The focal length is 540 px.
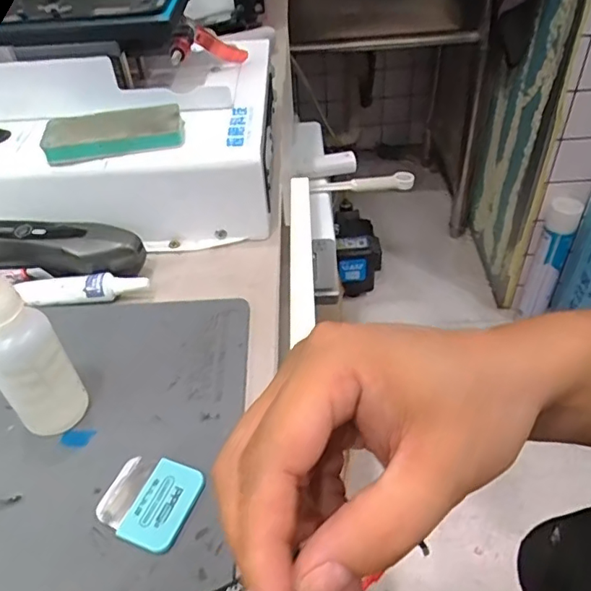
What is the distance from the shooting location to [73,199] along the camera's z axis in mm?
379

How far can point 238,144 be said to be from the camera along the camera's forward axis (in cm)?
36.4

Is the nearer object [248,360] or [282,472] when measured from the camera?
[282,472]

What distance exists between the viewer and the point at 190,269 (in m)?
0.379

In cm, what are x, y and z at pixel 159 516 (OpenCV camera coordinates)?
(-6.2, 10.0, 24.4)

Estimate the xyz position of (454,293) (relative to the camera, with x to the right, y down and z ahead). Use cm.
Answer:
(44.2, -0.5, 151.5)

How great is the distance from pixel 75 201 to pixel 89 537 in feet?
0.761

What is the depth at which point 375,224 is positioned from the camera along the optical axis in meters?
1.609

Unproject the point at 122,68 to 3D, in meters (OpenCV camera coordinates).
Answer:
(-0.130, -0.171, 0.403)

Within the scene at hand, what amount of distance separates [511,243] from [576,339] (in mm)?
1224

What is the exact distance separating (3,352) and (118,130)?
17.9cm

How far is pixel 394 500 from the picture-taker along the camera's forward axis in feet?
0.493

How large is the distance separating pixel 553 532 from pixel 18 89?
531 mm

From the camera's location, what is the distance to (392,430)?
0.161 meters

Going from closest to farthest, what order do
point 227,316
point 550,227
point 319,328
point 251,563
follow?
point 251,563 → point 319,328 → point 227,316 → point 550,227

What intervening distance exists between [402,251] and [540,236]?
1.535ft

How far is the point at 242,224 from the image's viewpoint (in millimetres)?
395

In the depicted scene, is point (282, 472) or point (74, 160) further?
point (74, 160)

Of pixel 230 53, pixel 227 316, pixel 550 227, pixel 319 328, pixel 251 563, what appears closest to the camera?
pixel 251 563

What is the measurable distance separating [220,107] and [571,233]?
1.019 m

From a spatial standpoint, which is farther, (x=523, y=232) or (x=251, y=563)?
(x=523, y=232)

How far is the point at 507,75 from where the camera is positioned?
1.392 metres

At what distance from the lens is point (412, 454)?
155 millimetres
